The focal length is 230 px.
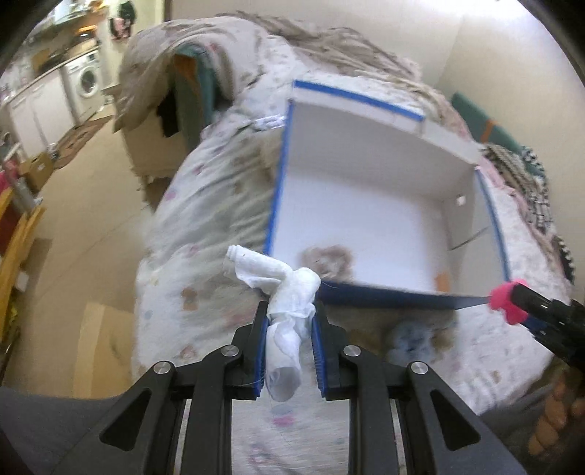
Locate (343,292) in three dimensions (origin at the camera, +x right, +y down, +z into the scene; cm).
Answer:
(4.9, 4.0, 20.0)

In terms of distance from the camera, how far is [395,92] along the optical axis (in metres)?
0.772

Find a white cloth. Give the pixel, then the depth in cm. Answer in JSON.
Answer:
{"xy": [289, 311], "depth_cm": 10.6}

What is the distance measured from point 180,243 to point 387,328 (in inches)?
11.91

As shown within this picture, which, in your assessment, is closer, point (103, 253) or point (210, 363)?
point (210, 363)

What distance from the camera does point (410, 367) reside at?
6.5 centimetres

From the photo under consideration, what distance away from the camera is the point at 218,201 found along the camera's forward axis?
0.331 meters

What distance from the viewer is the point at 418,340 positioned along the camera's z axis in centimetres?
22.6

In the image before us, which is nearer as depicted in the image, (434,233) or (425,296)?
(425,296)

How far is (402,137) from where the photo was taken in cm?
26.9

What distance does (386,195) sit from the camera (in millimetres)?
358

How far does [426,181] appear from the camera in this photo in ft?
1.108

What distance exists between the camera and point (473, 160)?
28.1 centimetres

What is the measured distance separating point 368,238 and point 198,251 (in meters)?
0.240

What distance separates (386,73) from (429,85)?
72.9 cm

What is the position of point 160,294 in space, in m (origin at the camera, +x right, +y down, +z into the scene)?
(-0.157, 0.056, 0.237)

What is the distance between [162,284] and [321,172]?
0.292 metres

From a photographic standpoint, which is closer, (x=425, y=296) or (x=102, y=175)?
(x=425, y=296)
